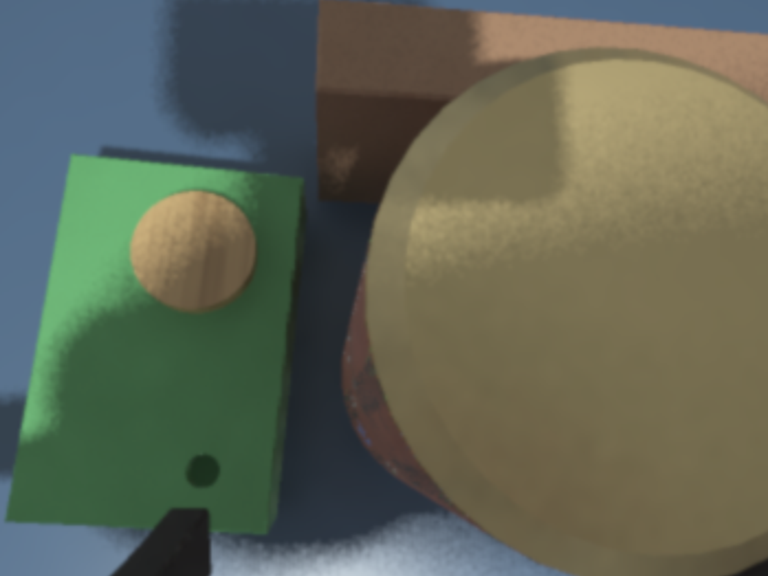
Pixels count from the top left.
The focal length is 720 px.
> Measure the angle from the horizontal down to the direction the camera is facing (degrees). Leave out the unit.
78
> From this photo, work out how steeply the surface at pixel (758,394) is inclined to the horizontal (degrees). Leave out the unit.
0
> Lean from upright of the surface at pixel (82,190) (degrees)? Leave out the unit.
90
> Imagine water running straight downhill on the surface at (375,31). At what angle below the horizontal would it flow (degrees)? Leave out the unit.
0
